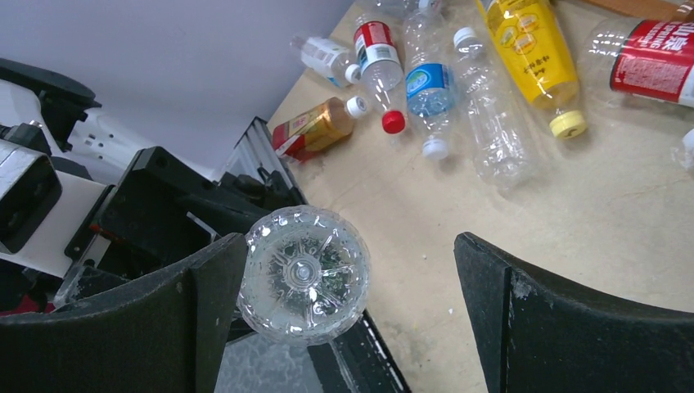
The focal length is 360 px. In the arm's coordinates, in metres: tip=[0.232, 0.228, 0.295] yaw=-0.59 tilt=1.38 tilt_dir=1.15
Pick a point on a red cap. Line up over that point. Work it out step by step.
Red cap: at (394, 119)
Spot straight below the gripper: (543, 305)
Error right in the picture ≈ -0.126 m
Error up in the picture ≈ 0.254 m
Picture right, in the arm's axes = (cos(yaw), sin(yaw)) = (cos(-0.59), sin(-0.59)) = (0.831, -0.556)
Picture up, in the arm's axes = (-sin(yaw), cos(yaw)) = (0.556, 0.831)
Move = error right * picture right + error up * picture up = -0.126 * (0.831, -0.556) + 0.254 * (0.556, 0.831) = (0.037, 0.281) m
Goal = tip + move = (0.232, 0.228) + (0.037, 0.281) = (0.269, 0.509) m
Length of the move = sqrt(0.037^2 + 0.281^2) = 0.283 m
Lined up already (within 0.02 m)? 0.283 >= 0.02, so no
